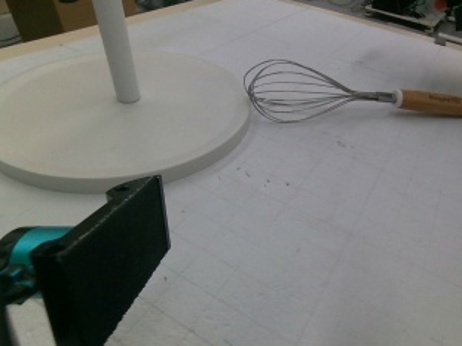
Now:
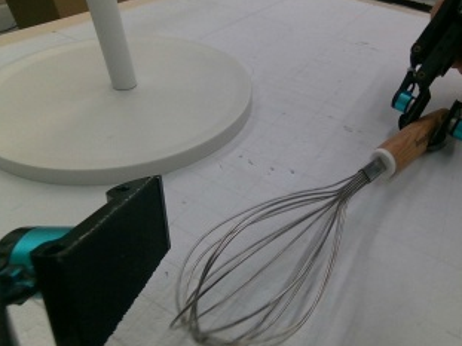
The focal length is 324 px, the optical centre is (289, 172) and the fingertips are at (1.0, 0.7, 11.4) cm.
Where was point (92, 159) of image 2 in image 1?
[97, 168]
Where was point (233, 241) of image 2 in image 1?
[231, 249]
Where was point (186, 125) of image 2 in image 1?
[187, 137]
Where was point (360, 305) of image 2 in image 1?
[349, 312]
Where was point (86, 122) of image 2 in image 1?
[91, 133]
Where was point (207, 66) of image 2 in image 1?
[208, 81]
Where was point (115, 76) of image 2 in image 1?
[119, 89]
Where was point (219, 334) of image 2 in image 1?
[214, 337]
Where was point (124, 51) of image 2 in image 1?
[129, 65]
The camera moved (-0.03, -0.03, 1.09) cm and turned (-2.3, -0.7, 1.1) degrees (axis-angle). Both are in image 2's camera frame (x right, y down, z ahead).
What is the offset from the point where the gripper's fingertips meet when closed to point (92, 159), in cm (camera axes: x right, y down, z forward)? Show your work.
Same point in image 1: (97, 168)
Lens distortion: small
Without the rotation = (97, 168) rotated by (2.3, 0.7, -1.1) degrees = (102, 159)
Parallax in x = 102 − 92 = 10 px
Pixels from centre = 102 − 289 = -187 px
Depth = (focal length × move right − pixels from centre × move ahead) / parallax = (324 × (-0.03) − (-187) × 1.09) / 10 = (-9.72 − (-203.83)) / 10 = 194.11 / 10 = 19.4 cm
Right of the camera = (x − centre x) × depth / focal length = (92 − 289) × 19.4 / 324 = -11.8 cm
Down from the camera = (y − centre y) × depth / focal length = (159 − 172) × 19.4 / 324 = -0.8 cm
Offset = (right, down, depth) − fingertips = (-11.8, -0.8, 19.4) − (1.0, 0.7, 11.4) = (-12.8, -1.5, 8.0) cm
Between the fingers? no
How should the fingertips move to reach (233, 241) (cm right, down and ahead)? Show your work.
Same point in image 1: (231, 249)
Lens distortion: small
Without the rotation = (231, 249) rotated by (2.3, 0.7, -1.1) degrees = (237, 236)
Parallax in y = 236 − 241 = -5 px, too small to triangulate
Depth ≈ 18.2 cm
Right of the camera = (x − centre x) × depth / focal length = (233 − 289) × 18.2 / 324 = -3.1 cm
Down from the camera = (y − centre y) × depth / focal length = (241 − 172) × 18.2 / 324 = 3.9 cm
Offset = (right, down, depth) − fingertips = (-3.1, 3.9, 18.2) − (1.0, 0.7, 11.4) = (-4.1, 3.2, 6.8) cm
Between the fingers? no
